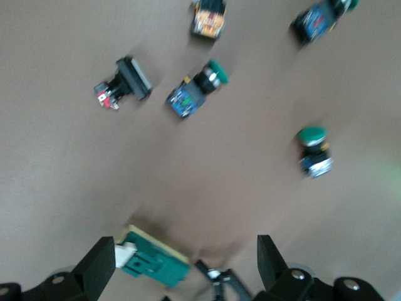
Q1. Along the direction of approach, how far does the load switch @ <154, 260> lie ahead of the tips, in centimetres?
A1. 17.1 centimetres

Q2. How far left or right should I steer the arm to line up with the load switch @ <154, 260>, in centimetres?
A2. 5.7 centimetres to the left

